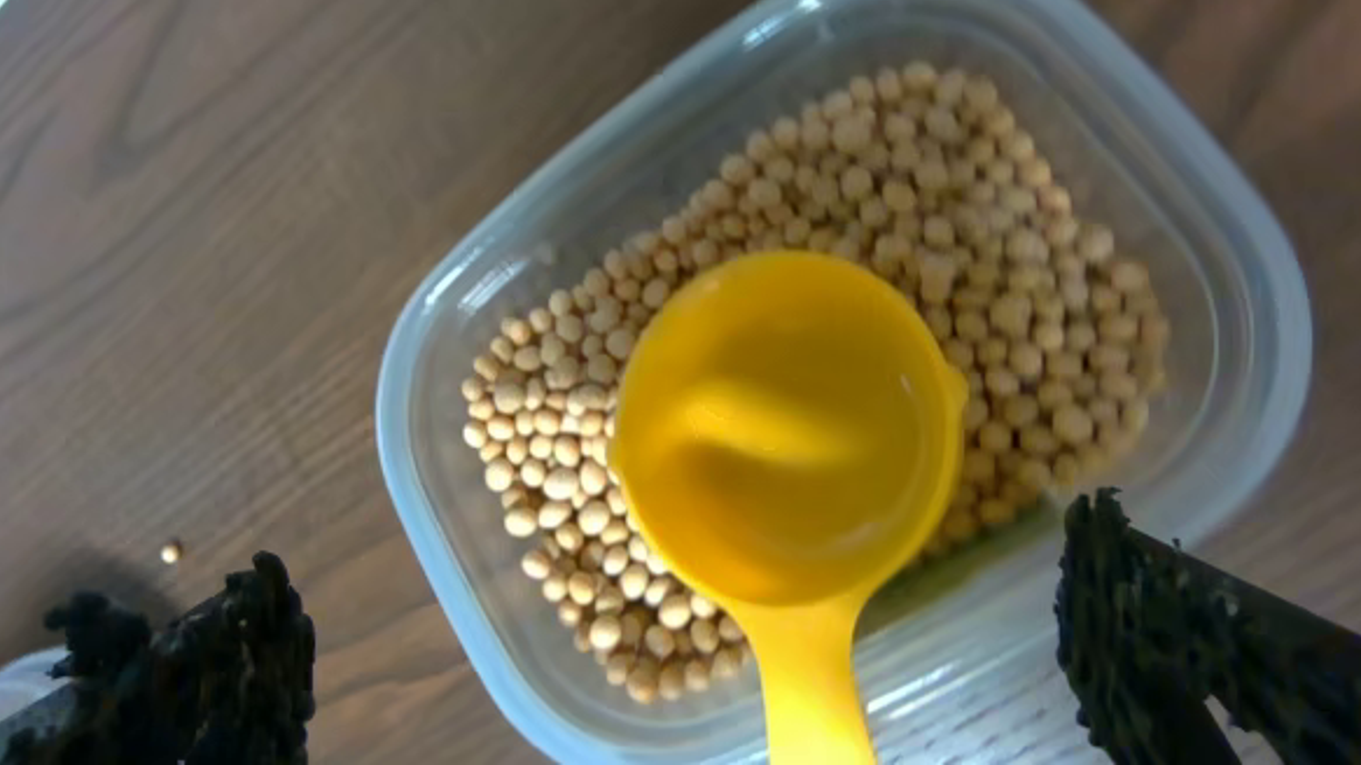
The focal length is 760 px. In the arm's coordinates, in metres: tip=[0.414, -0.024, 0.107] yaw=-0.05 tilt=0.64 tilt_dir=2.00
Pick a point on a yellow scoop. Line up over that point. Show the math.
Yellow scoop: at (785, 446)
Spot straight below the gripper: (735, 566)
Offset right in the picture ≈ 0.007 m
Offset up in the picture ≈ 0.021 m
Picture right, in the arm's axes = (cos(yaw), sin(yaw)) = (cos(-0.05), sin(-0.05)) = (0.999, -0.050)
Picture up, in the arm's axes = (-sin(yaw), cos(yaw)) = (0.050, 0.999)
Move = offset right × picture right + offset up × picture up = 0.007 × (0.999, -0.050) + 0.021 × (0.050, 0.999) = (0.008, 0.021) m
Target = tip + move = (0.414, -0.024) + (0.008, 0.021) = (0.422, -0.003) m
Length of the move = √(0.008² + 0.021²) = 0.022 m
Lined up before moving (within 0.02 m)? 0.022 ≥ 0.02, so no
